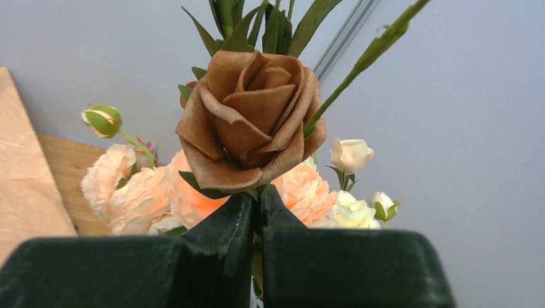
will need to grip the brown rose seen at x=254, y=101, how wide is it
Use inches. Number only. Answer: 2.0
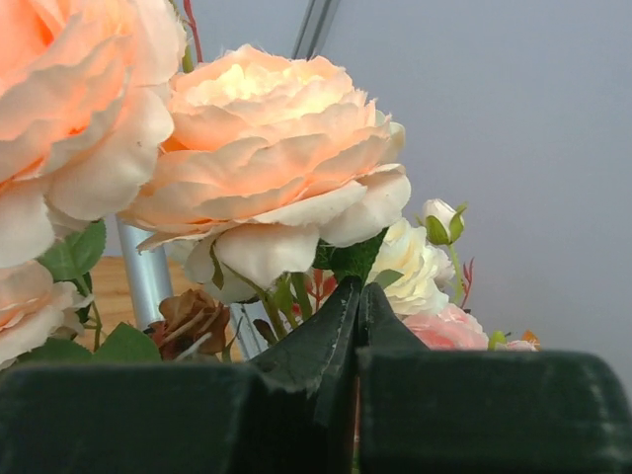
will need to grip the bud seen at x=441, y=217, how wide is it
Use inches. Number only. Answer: 1.1
